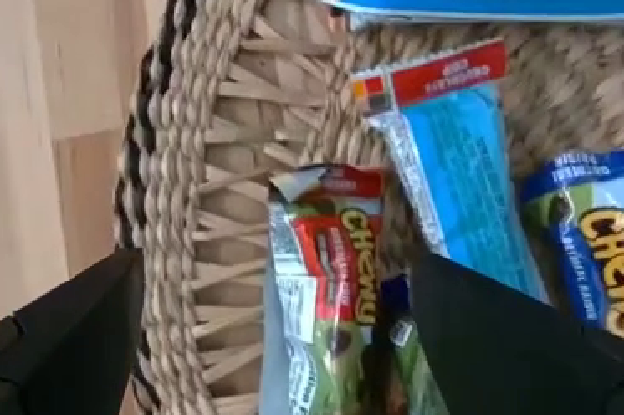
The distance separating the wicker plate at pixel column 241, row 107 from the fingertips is 9.7 cm.
